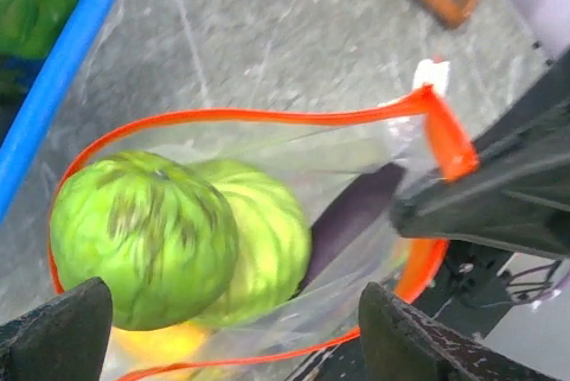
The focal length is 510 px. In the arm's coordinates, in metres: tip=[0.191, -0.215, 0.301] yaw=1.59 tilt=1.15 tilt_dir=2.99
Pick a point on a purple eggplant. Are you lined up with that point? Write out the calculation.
Purple eggplant: at (352, 217)
Where the gripper would land, going straight down: (195, 298)
Error right in the image ≈ 0.066 m
Error up in the image ≈ 0.037 m
Image right, in the arm's axes = (cos(yaw), sin(yaw)) = (cos(1.59), sin(1.59)) = (-0.019, 1.000)
Image up, in the arm's axes = (-sin(yaw), cos(yaw)) = (-1.000, -0.019)
Move = error right * image right + error up * image up = 0.066 * (-0.019, 1.000) + 0.037 * (-1.000, -0.019) = (-0.038, 0.065) m
Goal = tip + move = (0.191, -0.215) + (-0.038, 0.065) = (0.153, -0.150) m
Length of the move = sqrt((-0.038)^2 + 0.065^2) = 0.075 m
Lined up (within 0.02 m)? 0.075 >= 0.02, so no
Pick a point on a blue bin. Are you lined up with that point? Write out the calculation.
Blue bin: at (45, 114)
Where the gripper would land, going straight down: (195, 298)
Error right in the image ≈ -0.063 m
Error up in the image ≈ 0.115 m
Image right, in the arm's axes = (cos(yaw), sin(yaw)) = (cos(1.59), sin(1.59)) = (-0.019, 1.000)
Image up, in the arm's axes = (-sin(yaw), cos(yaw)) = (-1.000, -0.019)
Move = error right * image right + error up * image up = -0.063 * (-0.019, 1.000) + 0.115 * (-1.000, -0.019) = (-0.114, -0.065) m
Goal = tip + move = (0.191, -0.215) + (-0.114, -0.065) = (0.077, -0.280) m
Length of the move = sqrt((-0.114)^2 + (-0.065)^2) = 0.131 m
Lined up (within 0.02 m)? 0.131 >= 0.02, so no
